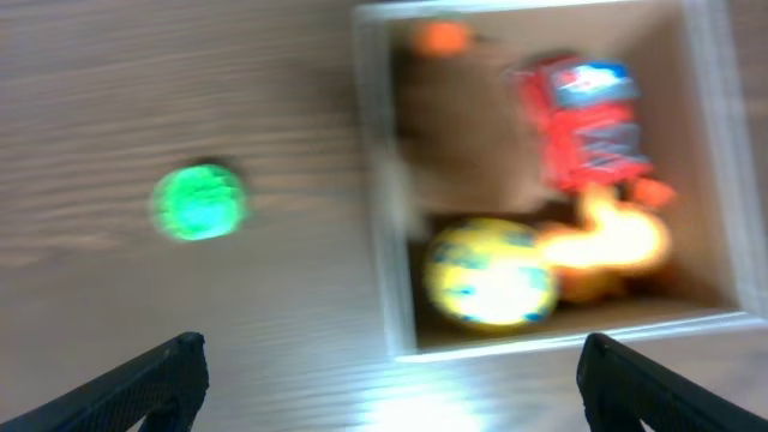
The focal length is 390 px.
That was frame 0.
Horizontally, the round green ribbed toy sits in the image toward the left.
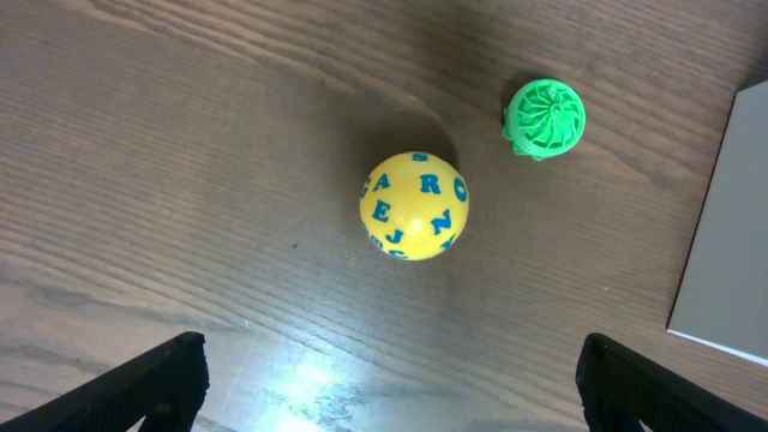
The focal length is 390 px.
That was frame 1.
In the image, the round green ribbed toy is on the right.
